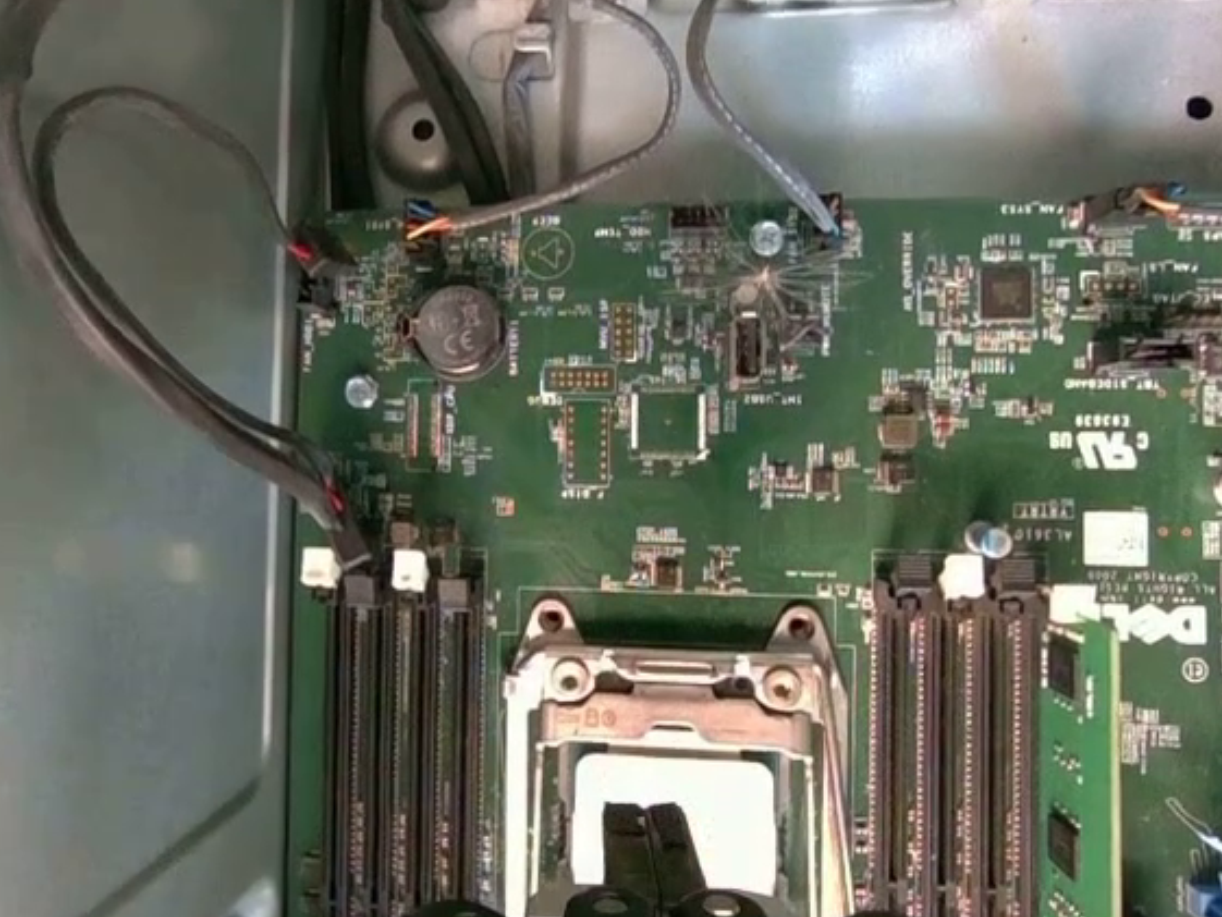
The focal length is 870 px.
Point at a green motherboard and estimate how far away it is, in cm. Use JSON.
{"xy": [678, 421], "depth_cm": 18.8}
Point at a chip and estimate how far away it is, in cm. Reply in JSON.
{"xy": [1007, 284], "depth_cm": 18.2}
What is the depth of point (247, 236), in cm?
17.6
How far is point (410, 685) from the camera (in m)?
0.19
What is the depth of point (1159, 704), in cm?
17.9
